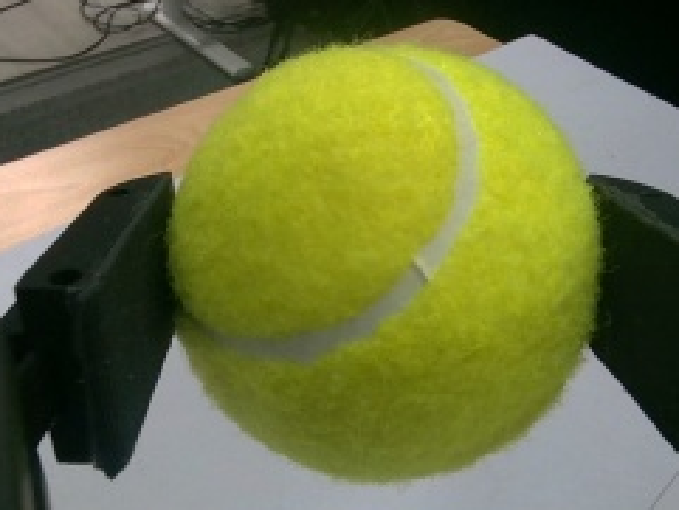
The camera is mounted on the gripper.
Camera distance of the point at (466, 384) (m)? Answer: 0.07
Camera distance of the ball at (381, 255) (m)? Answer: 0.06
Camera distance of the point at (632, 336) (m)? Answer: 0.09
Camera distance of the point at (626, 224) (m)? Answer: 0.09
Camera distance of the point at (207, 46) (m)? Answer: 1.88
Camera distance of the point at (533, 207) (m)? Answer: 0.07
